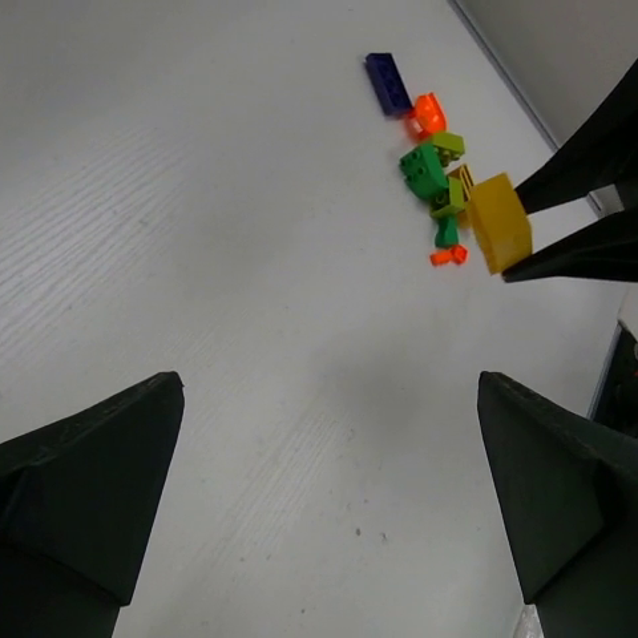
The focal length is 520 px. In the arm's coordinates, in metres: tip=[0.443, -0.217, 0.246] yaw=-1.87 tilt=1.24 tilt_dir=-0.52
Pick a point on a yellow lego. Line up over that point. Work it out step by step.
Yellow lego: at (495, 209)
Where the gripper would land: (143, 436)
Gap right in the image ~ 0.104 m
Gap up in the image ~ 0.095 m
Image right, in the arm's axes = (cos(yaw), sin(yaw)) = (cos(-1.87), sin(-1.87)) = (-0.295, -0.956)
Image up, in the arm's axes = (-sin(yaw), cos(yaw)) = (0.956, -0.295)
Move = gap right * image right + gap up * image up = 0.104 * (-0.295, -0.956) + 0.095 * (0.956, -0.295) = (0.060, -0.127) m
Goal = tip + move = (0.443, -0.217) + (0.060, -0.127) = (0.503, -0.344) m
Length of the move = sqrt(0.060**2 + (-0.127)**2) = 0.140 m
Lined up before the move (within 0.02 m)? 0.140 >= 0.02, so no
